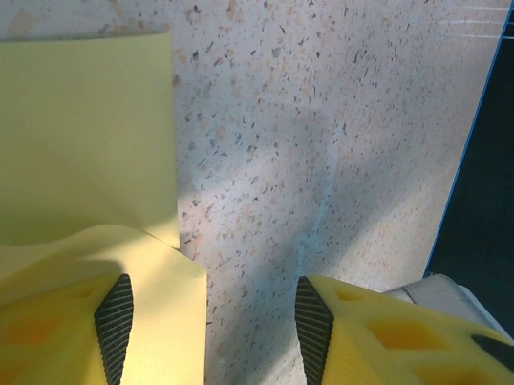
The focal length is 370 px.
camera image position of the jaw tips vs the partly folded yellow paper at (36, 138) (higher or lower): Lower
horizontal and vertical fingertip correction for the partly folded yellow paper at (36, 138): Left: 33 mm; up: 44 mm
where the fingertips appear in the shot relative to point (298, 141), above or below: Below
